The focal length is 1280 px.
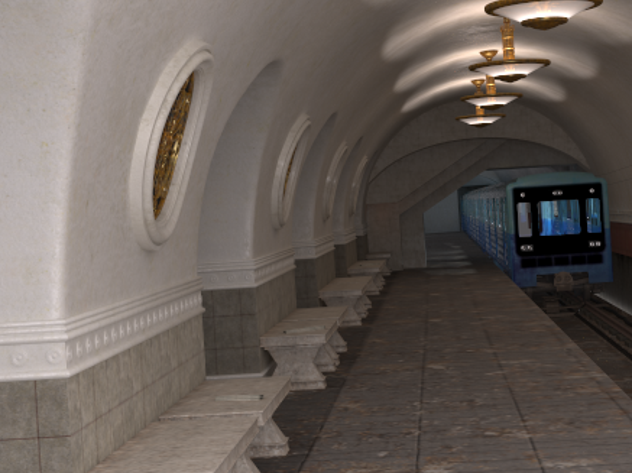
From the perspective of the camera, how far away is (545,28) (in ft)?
35.3

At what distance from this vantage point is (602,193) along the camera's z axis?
27007mm

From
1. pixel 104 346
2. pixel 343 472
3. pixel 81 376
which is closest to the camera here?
pixel 81 376

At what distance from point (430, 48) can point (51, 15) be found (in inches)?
517

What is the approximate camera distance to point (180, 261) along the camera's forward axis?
8.40m

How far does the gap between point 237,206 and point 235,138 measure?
2.17 ft

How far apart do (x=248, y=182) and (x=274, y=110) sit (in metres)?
0.78

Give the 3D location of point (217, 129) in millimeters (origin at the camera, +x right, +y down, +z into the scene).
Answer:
(-684, -750, 9005)

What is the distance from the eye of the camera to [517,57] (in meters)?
21.2

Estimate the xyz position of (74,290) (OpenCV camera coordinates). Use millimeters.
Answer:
(-1102, 243, 5956)

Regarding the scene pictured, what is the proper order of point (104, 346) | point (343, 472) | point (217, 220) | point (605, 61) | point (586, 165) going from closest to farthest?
point (104, 346)
point (343, 472)
point (217, 220)
point (605, 61)
point (586, 165)

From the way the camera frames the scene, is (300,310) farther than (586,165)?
No

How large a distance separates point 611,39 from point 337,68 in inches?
194

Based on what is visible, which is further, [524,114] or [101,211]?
[524,114]

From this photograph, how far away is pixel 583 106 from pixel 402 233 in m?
9.24

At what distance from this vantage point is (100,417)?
6.29 meters

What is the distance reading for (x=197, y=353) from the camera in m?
8.83

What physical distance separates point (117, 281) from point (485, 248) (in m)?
35.0

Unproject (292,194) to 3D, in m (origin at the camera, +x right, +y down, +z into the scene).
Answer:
(-0.24, -0.45, 13.83)

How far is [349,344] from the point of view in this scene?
1540cm

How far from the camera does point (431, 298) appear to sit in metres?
21.9

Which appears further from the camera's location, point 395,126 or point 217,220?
point 395,126

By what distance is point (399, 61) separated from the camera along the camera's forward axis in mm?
17548
